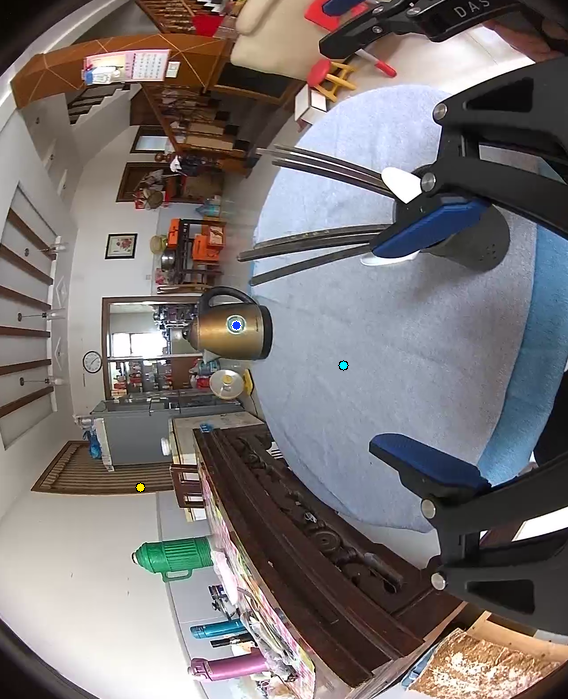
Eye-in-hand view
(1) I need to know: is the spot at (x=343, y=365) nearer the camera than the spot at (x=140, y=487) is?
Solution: yes
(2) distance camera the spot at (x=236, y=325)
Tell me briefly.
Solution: 690 mm, roughly.
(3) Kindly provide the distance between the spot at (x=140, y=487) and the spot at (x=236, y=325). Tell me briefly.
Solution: Roughly 2357 mm in a straight line.
